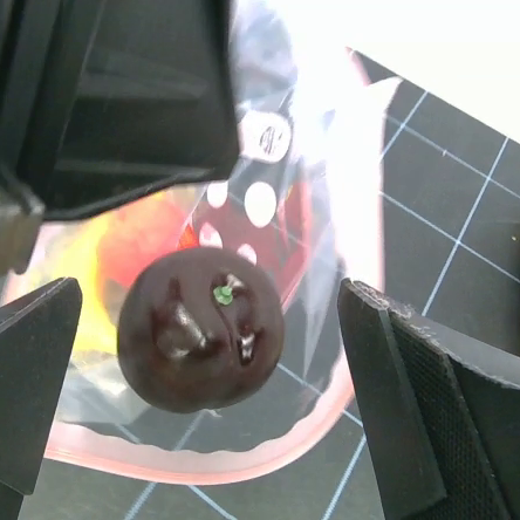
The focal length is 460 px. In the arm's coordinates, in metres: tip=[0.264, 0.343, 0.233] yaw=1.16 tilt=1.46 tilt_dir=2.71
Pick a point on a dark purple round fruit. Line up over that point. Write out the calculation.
Dark purple round fruit: pixel (202, 317)
Going straight down, the gripper lands at: (202, 308)
Gap right in the picture ≈ 0.000 m
Gap up in the picture ≈ -0.003 m
Picture right, in the arm's axes = (cos(yaw), sin(yaw)) = (cos(1.16), sin(1.16)) = (0.399, 0.917)
Picture up, in the arm's axes = (-sin(yaw), cos(yaw)) = (-0.917, 0.399)
Move = gap right × picture right + gap up × picture up = 0.000 × (0.399, 0.917) + (-0.003) × (-0.917, 0.399) = (0.003, -0.001) m
New position = tip + move = (0.264, 0.343) + (0.003, -0.001) = (0.267, 0.342) m
Distance to move = √(0.003² + (-0.001)²) = 0.003 m
Lined up to begin with (within 0.02 m)? 0.003 < 0.02, so yes
